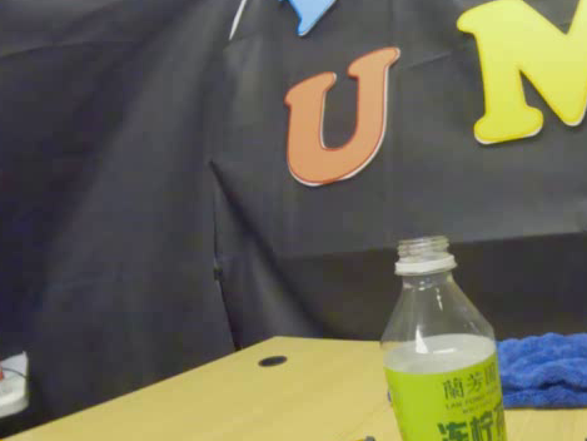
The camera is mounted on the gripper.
(1) What is the depth value of the spot at pixel column 244, row 119?
(A) 195.5 centimeters (B) 115.0 centimeters (C) 67.7 centimeters
Solution: B
(2) Which sits in front relative to the camera, the spot at pixel column 495, row 167 or the spot at pixel column 255, row 62?
(A) the spot at pixel column 495, row 167 (B) the spot at pixel column 255, row 62
Solution: A
(3) How far away does the spot at pixel column 537, row 259 sit from the point where this was shot?
(A) 102.4 centimeters (B) 50.1 centimeters (C) 71.6 centimeters
Solution: B
